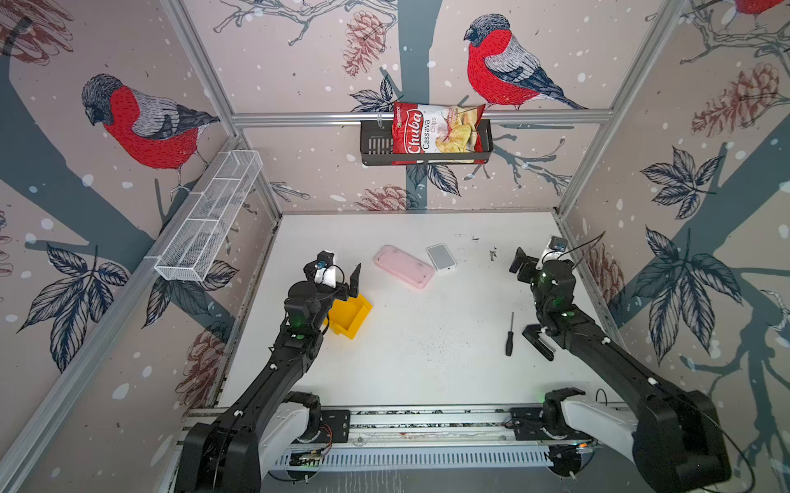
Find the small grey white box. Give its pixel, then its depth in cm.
(441, 259), 106.2 cm
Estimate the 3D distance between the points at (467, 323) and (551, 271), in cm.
37.2
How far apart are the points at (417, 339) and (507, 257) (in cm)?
45.3
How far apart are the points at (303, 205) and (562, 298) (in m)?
1.014
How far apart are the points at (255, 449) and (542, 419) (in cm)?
65.3
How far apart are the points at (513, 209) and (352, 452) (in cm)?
103.1
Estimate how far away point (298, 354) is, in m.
0.581
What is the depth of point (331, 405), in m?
0.777
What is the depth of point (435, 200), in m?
1.241
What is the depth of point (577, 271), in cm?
105.6
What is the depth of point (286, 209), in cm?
126.2
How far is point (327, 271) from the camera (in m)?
0.677
